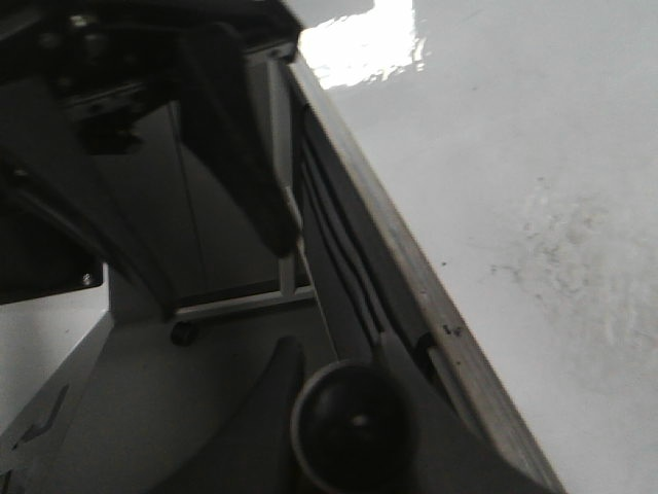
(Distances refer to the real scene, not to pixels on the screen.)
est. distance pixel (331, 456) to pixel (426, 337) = 10 in
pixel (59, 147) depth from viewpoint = 6 in
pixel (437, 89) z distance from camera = 14 in
